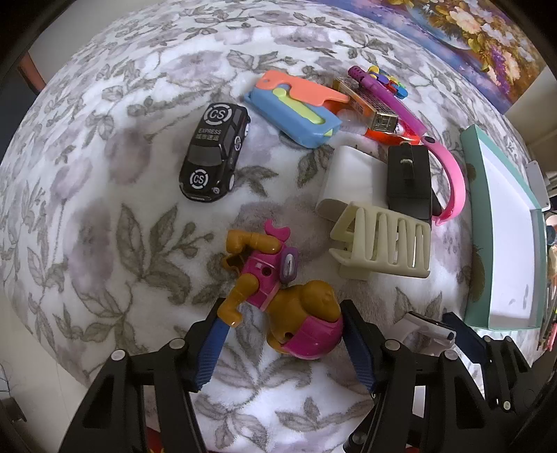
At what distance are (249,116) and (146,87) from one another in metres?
0.125

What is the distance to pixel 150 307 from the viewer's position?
0.112 meters

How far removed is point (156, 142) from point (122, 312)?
124mm

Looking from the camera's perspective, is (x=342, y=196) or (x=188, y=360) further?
(x=342, y=196)

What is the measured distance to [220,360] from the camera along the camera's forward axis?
0.113m

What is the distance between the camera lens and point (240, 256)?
11.0 cm

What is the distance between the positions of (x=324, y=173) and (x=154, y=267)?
12.7 centimetres

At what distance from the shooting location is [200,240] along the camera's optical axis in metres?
0.122

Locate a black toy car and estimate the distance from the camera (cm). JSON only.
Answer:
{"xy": [215, 152], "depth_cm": 10.8}

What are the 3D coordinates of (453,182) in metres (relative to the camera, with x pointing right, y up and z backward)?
(0.110, 0.040, -0.101)

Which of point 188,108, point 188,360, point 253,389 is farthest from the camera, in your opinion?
point 188,108

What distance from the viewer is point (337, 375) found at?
0.118 meters

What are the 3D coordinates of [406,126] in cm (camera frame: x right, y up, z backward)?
(9.9, 9.4, -13.0)

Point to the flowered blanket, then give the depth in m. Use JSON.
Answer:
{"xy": [104, 227], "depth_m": 0.114}

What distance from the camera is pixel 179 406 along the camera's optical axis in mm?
45

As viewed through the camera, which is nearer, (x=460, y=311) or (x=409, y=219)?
(x=409, y=219)

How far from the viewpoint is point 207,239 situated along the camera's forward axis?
0.402ft

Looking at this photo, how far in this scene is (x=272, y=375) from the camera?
4.48 inches

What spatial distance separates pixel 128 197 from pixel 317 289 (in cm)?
13.7
